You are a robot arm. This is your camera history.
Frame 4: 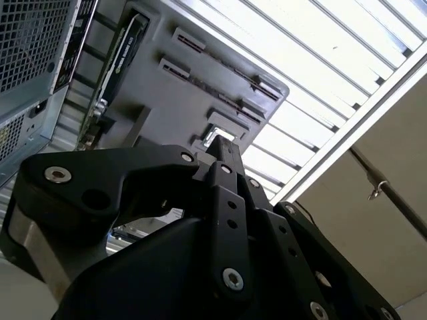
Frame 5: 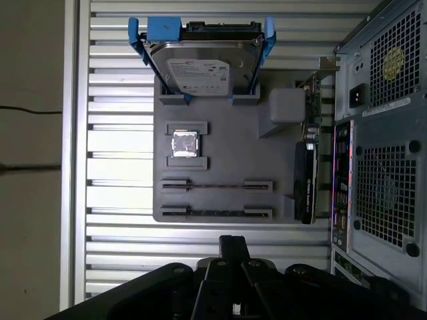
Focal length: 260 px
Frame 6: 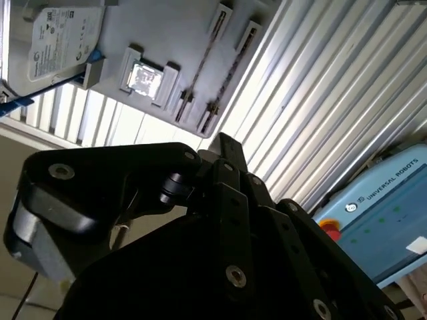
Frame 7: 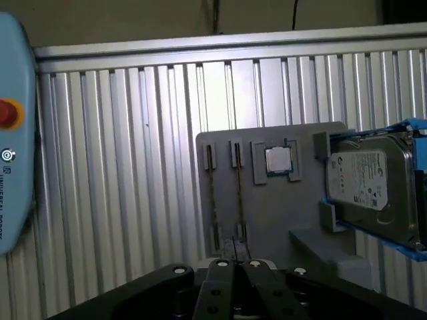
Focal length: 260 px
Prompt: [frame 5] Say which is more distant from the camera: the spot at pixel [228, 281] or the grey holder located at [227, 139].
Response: the grey holder located at [227, 139]

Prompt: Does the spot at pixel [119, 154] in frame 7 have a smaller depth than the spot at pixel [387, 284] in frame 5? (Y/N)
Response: N

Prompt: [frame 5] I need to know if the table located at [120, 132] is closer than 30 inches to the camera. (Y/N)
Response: Y

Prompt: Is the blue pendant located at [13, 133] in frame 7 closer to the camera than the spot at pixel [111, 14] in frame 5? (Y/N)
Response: Y

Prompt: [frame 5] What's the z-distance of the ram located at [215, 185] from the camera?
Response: 14.0 inches

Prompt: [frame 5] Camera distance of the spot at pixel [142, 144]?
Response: 14.4 inches

